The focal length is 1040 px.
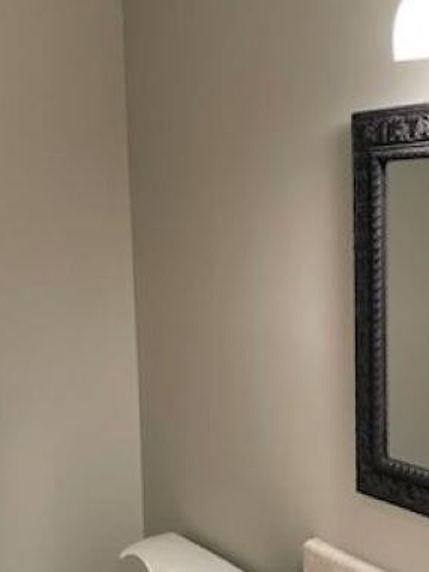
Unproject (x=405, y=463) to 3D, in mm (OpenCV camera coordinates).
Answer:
(375, 347, 1992)

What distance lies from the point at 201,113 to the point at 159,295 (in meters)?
0.54

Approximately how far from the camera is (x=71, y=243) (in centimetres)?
296

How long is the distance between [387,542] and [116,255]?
1299mm

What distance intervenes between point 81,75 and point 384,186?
1.23 m

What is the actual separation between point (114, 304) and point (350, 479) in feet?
3.59

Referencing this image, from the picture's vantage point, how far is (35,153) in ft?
9.48

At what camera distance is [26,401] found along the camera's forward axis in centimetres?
290

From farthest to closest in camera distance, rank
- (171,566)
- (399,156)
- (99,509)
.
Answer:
(99,509), (171,566), (399,156)

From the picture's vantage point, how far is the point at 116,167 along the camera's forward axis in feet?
9.89

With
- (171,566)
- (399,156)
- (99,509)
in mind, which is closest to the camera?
(399,156)

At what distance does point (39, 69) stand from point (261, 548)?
1.40m

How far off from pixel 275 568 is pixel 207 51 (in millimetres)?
1263

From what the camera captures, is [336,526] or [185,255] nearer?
[336,526]

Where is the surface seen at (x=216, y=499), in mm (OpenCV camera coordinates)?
(5, 556, 2673)

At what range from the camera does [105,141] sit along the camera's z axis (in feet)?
9.83

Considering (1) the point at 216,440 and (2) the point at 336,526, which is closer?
(2) the point at 336,526

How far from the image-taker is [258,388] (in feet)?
8.10

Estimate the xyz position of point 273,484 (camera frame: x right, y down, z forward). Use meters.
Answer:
(0.14, 0.47, 2.44)

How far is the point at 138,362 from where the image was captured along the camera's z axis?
3054mm

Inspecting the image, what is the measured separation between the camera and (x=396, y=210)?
78.2 inches

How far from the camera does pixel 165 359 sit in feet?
9.53

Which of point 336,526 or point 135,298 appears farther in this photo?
point 135,298
